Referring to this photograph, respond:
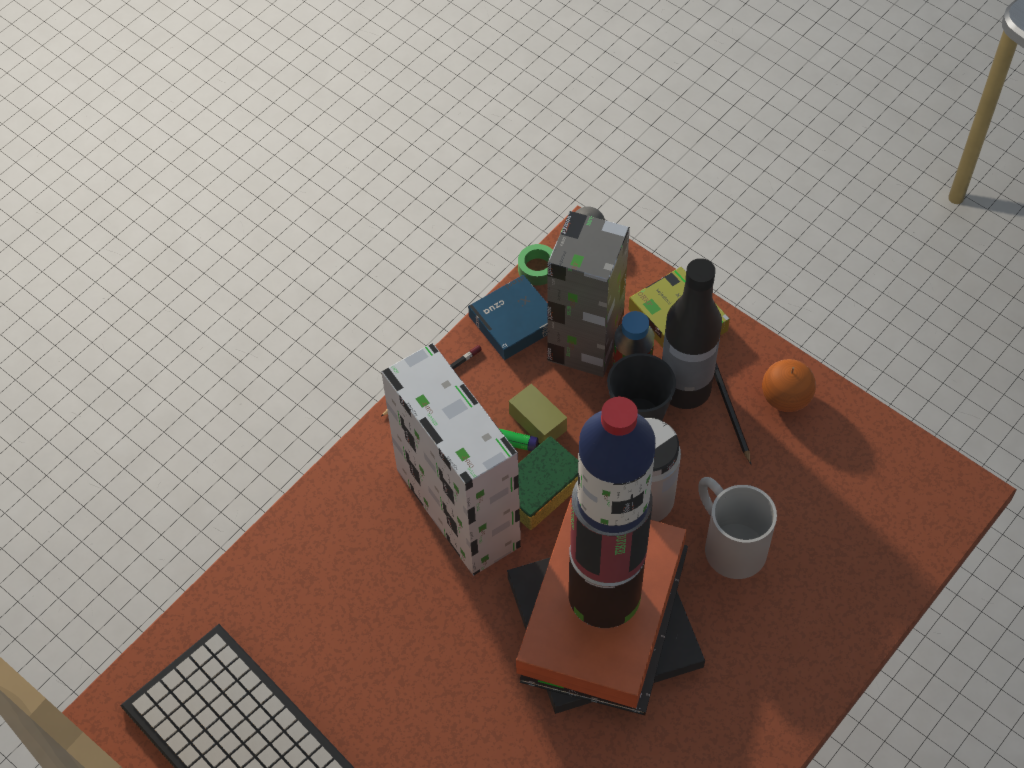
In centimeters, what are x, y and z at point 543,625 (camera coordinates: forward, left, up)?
(169.9, -3.2, -24.5)

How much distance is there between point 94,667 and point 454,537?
3.350ft

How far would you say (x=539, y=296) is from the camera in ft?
6.44

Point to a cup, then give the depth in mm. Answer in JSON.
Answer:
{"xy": [643, 383], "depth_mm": 1888}

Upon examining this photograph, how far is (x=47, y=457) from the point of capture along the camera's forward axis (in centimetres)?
277.5

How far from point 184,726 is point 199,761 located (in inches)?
1.68

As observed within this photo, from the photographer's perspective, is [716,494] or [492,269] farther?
[492,269]

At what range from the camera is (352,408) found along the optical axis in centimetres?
281.3

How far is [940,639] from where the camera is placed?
2.58m

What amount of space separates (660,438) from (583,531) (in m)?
0.25

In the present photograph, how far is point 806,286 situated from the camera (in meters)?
2.93

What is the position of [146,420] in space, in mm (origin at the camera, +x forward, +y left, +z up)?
(2808, 614, -61)

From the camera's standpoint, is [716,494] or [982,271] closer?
[716,494]

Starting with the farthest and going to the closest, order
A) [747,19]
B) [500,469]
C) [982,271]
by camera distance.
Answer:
[747,19]
[982,271]
[500,469]

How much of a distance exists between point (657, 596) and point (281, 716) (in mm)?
403

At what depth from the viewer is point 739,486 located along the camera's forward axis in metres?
1.75

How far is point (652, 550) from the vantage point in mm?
1740

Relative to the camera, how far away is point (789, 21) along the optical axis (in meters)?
3.25
